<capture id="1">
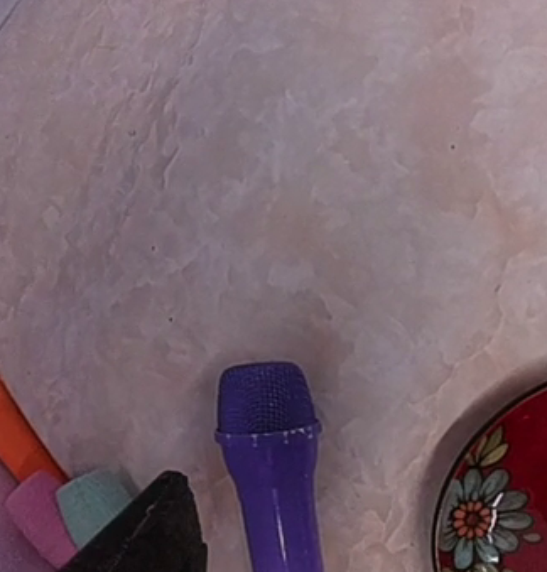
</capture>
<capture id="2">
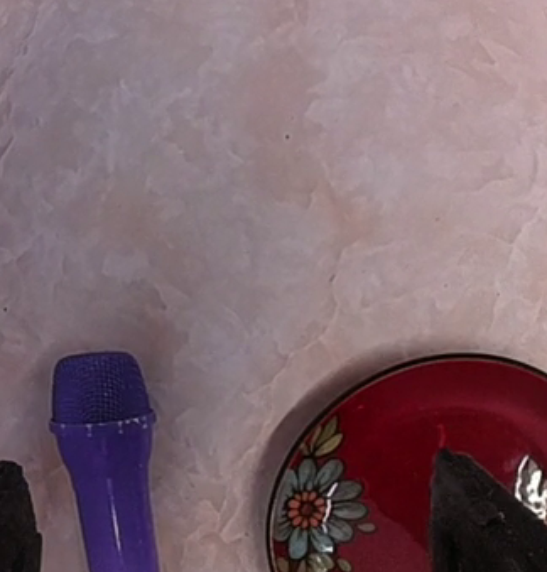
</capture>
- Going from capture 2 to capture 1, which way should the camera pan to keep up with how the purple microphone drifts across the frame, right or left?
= right
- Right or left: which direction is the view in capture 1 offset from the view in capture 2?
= left
